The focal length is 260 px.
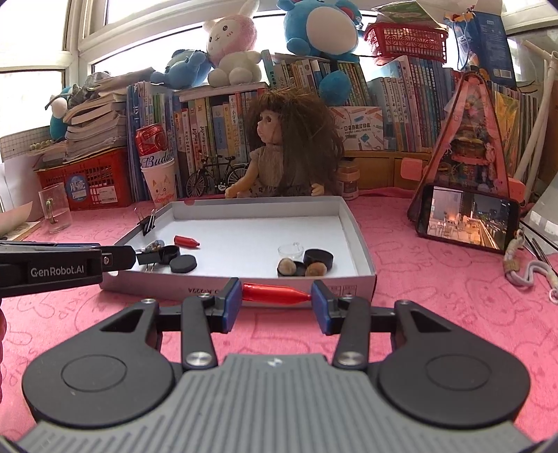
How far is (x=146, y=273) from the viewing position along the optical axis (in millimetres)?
230

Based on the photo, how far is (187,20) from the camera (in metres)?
0.595

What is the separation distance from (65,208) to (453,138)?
78.0cm

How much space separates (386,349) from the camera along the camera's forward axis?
6.75 inches

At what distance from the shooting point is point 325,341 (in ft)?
0.625

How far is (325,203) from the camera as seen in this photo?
1.382 feet

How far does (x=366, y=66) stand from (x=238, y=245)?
0.581 m

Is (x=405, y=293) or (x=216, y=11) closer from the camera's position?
(x=405, y=293)

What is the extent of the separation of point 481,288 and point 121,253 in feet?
1.133

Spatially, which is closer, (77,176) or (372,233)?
(372,233)

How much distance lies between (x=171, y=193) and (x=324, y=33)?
51.7 cm

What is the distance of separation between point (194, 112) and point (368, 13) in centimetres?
57.9

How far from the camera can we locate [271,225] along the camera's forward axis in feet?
1.325

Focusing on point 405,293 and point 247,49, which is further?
point 247,49

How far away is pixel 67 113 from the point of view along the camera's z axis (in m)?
0.491

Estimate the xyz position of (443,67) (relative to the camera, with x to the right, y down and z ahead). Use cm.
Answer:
(41.8, -38.5, 45.9)

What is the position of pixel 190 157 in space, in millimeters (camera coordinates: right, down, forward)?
(-205, -154, 588)

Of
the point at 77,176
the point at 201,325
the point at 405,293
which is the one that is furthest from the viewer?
the point at 77,176

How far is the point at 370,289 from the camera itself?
21.5 cm

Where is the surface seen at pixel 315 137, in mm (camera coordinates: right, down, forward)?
(65, -140, 413)

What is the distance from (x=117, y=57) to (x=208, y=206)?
0.764m

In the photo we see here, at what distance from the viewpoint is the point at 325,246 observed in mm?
333

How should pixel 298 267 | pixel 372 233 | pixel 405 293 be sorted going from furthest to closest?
1. pixel 372 233
2. pixel 298 267
3. pixel 405 293
